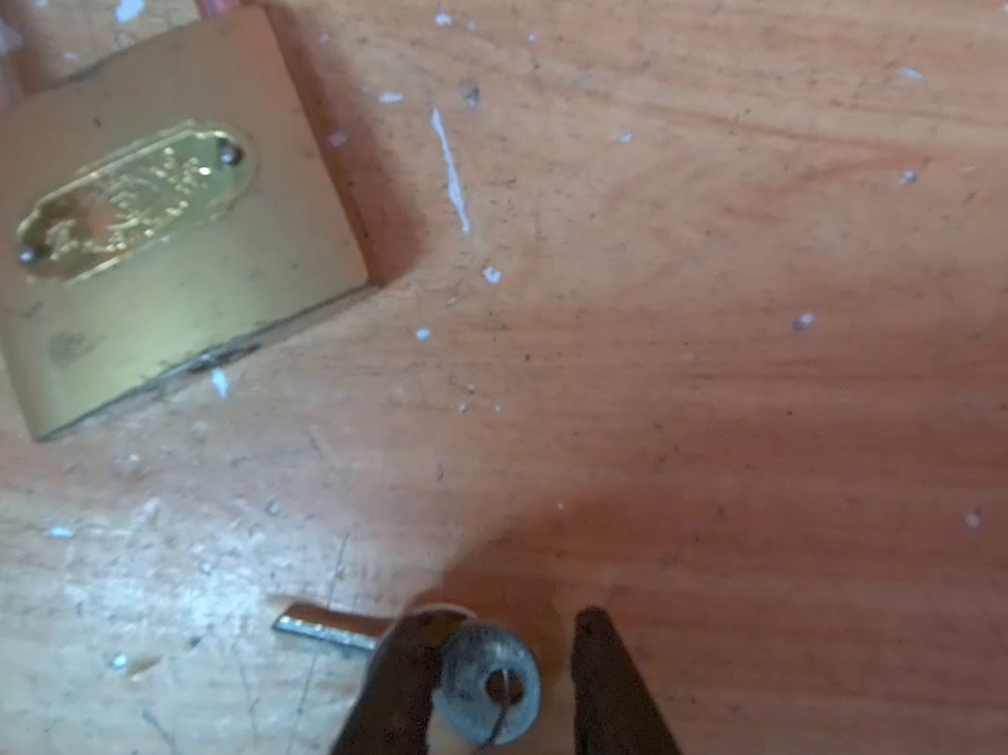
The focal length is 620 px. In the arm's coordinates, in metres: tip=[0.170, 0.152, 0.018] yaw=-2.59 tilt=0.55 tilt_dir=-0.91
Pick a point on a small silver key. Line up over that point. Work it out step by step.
Small silver key: pixel (490, 679)
Going straight down, the gripper lands at: (498, 633)
Offset right in the picture ≈ -0.001 m
Offset up in the picture ≈ -0.007 m
Picture right, in the arm's axes = (cos(yaw), sin(yaw)) = (cos(-2.59), sin(-2.59)) = (-0.852, -0.524)
Picture up, in the arm's axes = (-sin(yaw), cos(yaw)) = (0.524, -0.852)
Move = offset right × picture right + offset up × picture up = -0.001 × (-0.852, -0.524) + (-0.007) × (0.524, -0.852) = (-0.003, 0.006) m
Goal = tip + move = (0.170, 0.152) + (-0.003, 0.006) = (0.167, 0.158) m
Length of the move = √((-0.003)² + 0.006²) = 0.007 m
Lined up before moving (within 0.02 m)? 0.007 < 0.02, so yes
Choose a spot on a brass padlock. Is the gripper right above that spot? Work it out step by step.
Brass padlock: pixel (158, 223)
Going straight down, the gripper lands at: (498, 633)
Offset right in the picture ≈ -0.049 m
Offset up in the picture ≈ 0.060 m
Picture right, in the arm's axes = (cos(yaw), sin(yaw)) = (cos(-2.59), sin(-2.59)) = (-0.852, -0.524)
Picture up, in the arm's axes = (-sin(yaw), cos(yaw)) = (0.524, -0.852)
Move = offset right × picture right + offset up × picture up = -0.049 × (-0.852, -0.524) + 0.060 × (0.524, -0.852) = (0.073, -0.025) m
Goal = tip + move = (0.170, 0.152) + (0.073, -0.025) = (0.243, 0.127) m
Length of the move = √(0.073² + (-0.025)²) = 0.077 m
Lined up (within 0.02 m)? 0.077 ≥ 0.02, so no
